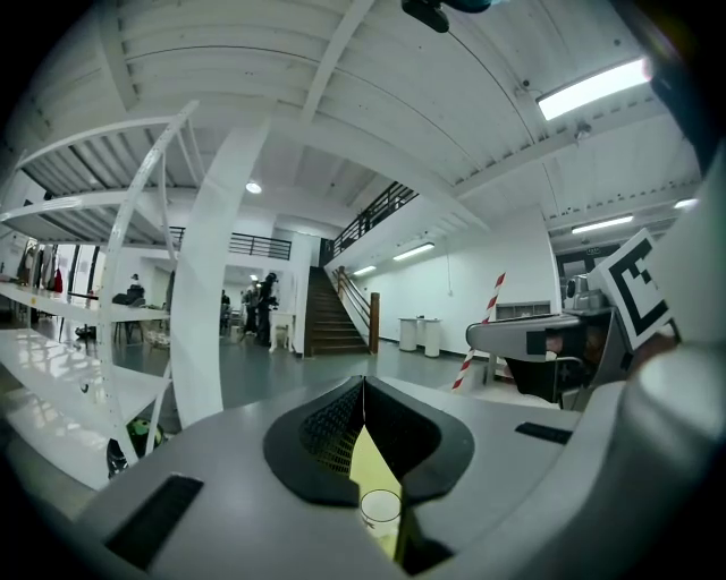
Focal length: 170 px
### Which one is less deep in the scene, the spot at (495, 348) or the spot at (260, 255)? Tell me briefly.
The spot at (495, 348), by the look of it.

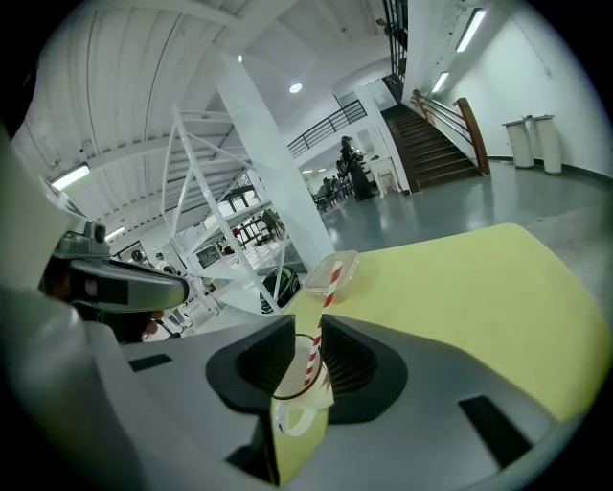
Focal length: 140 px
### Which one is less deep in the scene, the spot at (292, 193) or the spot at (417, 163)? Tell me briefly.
The spot at (292, 193), by the look of it.

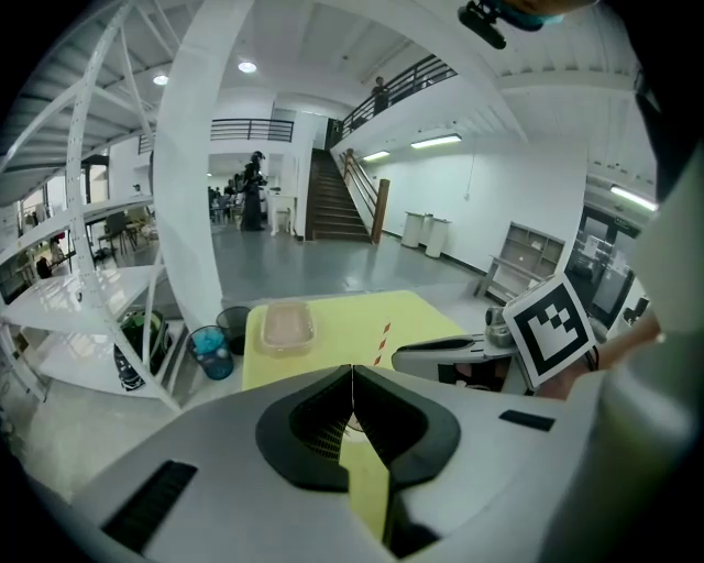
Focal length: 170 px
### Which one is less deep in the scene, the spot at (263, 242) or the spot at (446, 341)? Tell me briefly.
The spot at (446, 341), by the look of it.

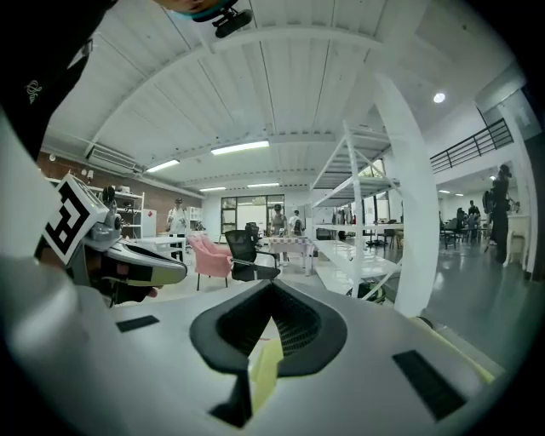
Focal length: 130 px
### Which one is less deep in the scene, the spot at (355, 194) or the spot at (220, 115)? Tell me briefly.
The spot at (355, 194), by the look of it.

